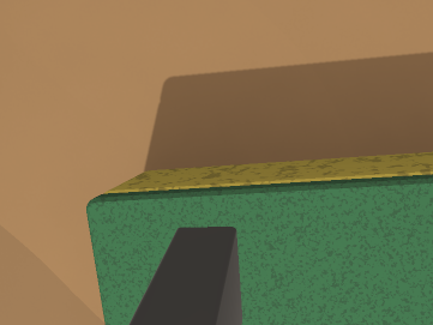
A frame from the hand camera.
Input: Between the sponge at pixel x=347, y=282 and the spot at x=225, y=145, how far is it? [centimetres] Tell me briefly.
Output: About 6.0 cm, straight-line.
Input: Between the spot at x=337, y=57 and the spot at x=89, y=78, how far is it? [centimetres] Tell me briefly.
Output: About 7.9 cm, straight-line.
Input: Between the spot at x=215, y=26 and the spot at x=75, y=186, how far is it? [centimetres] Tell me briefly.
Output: About 7.1 cm, straight-line.
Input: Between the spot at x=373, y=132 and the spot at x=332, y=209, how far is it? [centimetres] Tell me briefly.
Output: About 3.8 cm, straight-line.
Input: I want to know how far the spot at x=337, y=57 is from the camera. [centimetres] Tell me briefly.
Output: Around 16.6 cm.
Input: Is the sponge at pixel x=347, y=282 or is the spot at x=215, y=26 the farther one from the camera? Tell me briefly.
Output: My answer is the spot at x=215, y=26.
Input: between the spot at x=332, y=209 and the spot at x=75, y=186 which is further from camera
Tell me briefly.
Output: The spot at x=75, y=186 is deeper.
